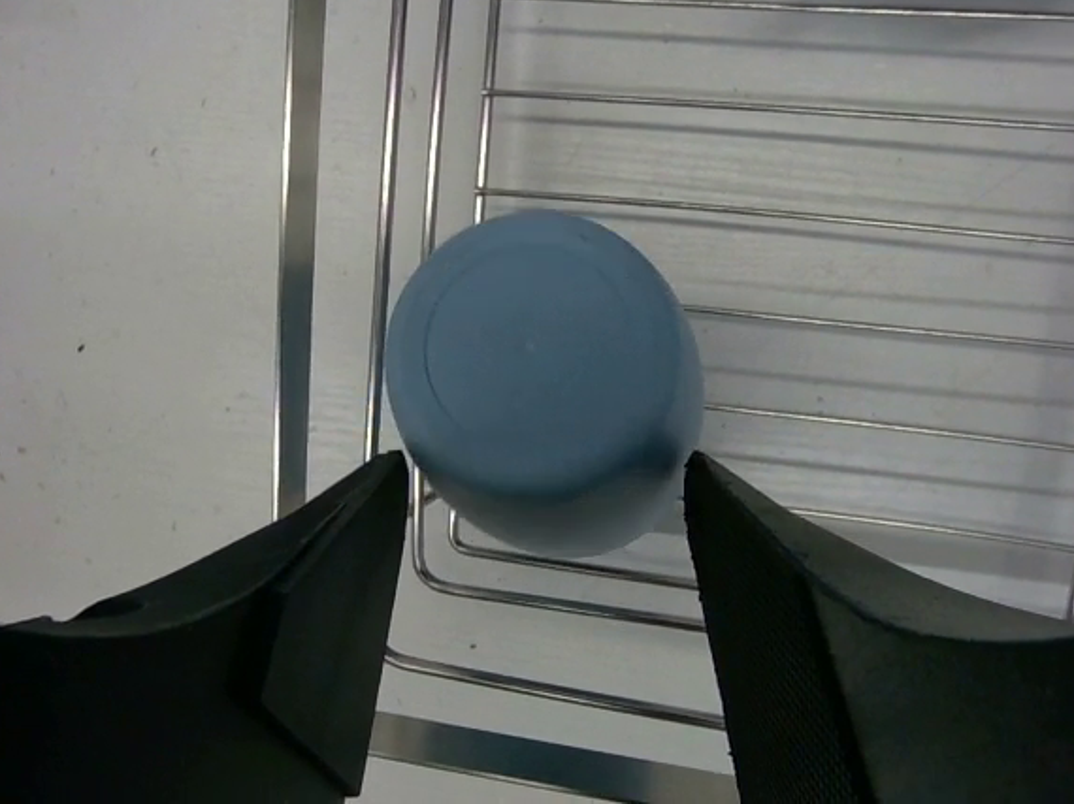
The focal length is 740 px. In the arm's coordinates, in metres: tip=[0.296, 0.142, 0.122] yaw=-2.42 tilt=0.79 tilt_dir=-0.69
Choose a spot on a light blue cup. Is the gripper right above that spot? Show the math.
Light blue cup: at (543, 362)
Spot straight below the gripper: (541, 452)
Offset right in the image ≈ 0.003 m
Offset up in the image ≈ 0.020 m
Image right, in the arm's axes = (cos(yaw), sin(yaw)) = (cos(-2.42), sin(-2.42)) = (-0.751, -0.661)
Image up, in the arm's axes = (-sin(yaw), cos(yaw)) = (0.661, -0.751)
Move = offset right · image right + offset up · image up = 0.003 · (-0.751, -0.661) + 0.020 · (0.661, -0.751) = (0.011, -0.017) m
Goal = tip + move = (0.296, 0.142) + (0.011, -0.017) = (0.307, 0.125) m
Distance to move = √(0.011² + (-0.017)²) = 0.02025 m
Lined up (within 0.02 m)? 0.02025 ≥ 0.02, so no
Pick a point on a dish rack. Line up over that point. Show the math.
Dish rack: at (875, 183)
Spot straight below the gripper: (541, 452)
Offset right in the image ≈ 0.090 m
Offset up in the image ≈ 0.067 m
Image right, in the arm's axes = (cos(yaw), sin(yaw)) = (cos(-2.42), sin(-2.42)) = (-0.751, -0.661)
Image up, in the arm's axes = (-sin(yaw), cos(yaw)) = (0.661, -0.751)
Move = offset right · image right + offset up · image up = 0.090 · (-0.751, -0.661) + 0.067 · (0.661, -0.751) = (-0.023, -0.110) m
Goal = tip + move = (0.296, 0.142) + (-0.023, -0.110) = (0.273, 0.032) m
Distance to move = √((-0.023)² + (-0.110)²) = 0.112 m
Lined up before moving (within 0.02 m)? 0.112 ≥ 0.02, so no
